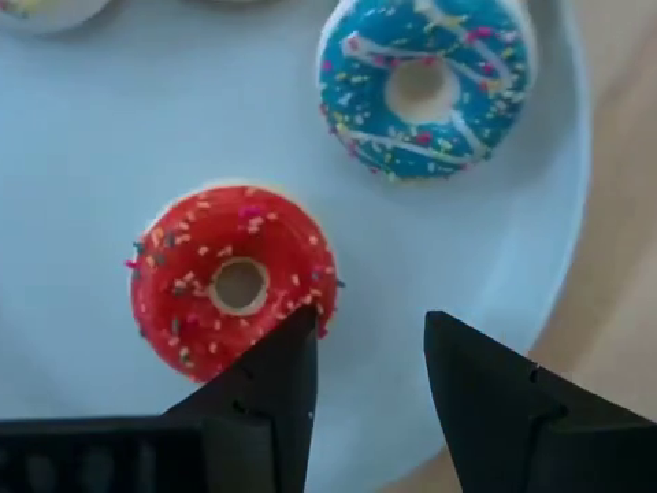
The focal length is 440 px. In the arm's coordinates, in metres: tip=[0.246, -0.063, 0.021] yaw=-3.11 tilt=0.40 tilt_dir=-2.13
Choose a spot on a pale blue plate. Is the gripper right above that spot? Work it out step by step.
Pale blue plate: pixel (59, 206)
Going straight down, the gripper lands at: (353, 314)
Offset right in the picture ≈ -0.079 m
Offset up in the picture ≈ 0.032 m
Picture right, in the arm's axes = (cos(yaw), sin(yaw)) = (cos(-3.11), sin(-3.11)) = (-1.000, -0.032)
Picture up, in the arm's axes = (-sin(yaw), cos(yaw)) = (0.032, -1.000)
Move = offset right · picture right + offset up · picture up = -0.079 · (-1.000, -0.032) + 0.032 · (0.032, -1.000) = (0.080, -0.029) m
New position = tip + move = (0.246, -0.063) + (0.080, -0.029) = (0.326, -0.092) m
Distance to move = √(0.080² + (-0.029)²) = 0.085 m
Lined up (within 0.02 m)? 0.085 ≥ 0.02, so no
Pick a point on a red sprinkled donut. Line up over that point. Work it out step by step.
Red sprinkled donut: pixel (233, 278)
Going straight down, the gripper lands at: (353, 314)
Offset right in the picture ≈ -0.034 m
Offset up in the picture ≈ 0.012 m
Picture right, in the arm's axes = (cos(yaw), sin(yaw)) = (cos(-3.11), sin(-3.11)) = (-1.000, -0.032)
Picture up, in the arm's axes = (-sin(yaw), cos(yaw)) = (0.032, -1.000)
Move = offset right · picture right + offset up · picture up = -0.034 · (-1.000, -0.032) + 0.012 · (0.032, -1.000) = (0.034, -0.011) m
New position = tip + move = (0.246, -0.063) + (0.034, -0.011) = (0.280, -0.074) m
Distance to move = √(0.034² + (-0.011)²) = 0.036 m
Lined up already (within 0.02 m)? 0.036 ≥ 0.02, so no
